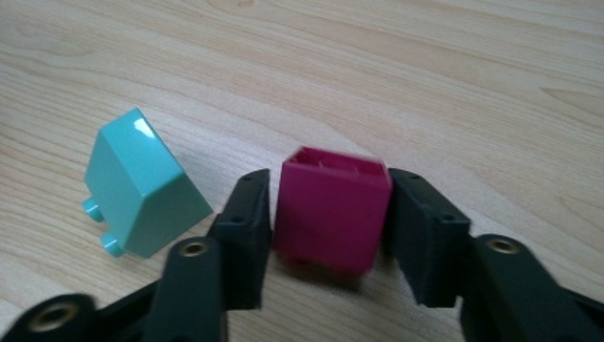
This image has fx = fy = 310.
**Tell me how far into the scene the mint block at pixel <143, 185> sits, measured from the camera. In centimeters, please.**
8.8

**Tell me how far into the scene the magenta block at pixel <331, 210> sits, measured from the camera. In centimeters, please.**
8.2

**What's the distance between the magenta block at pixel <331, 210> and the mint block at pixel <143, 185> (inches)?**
2.1

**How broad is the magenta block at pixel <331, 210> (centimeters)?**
2.9

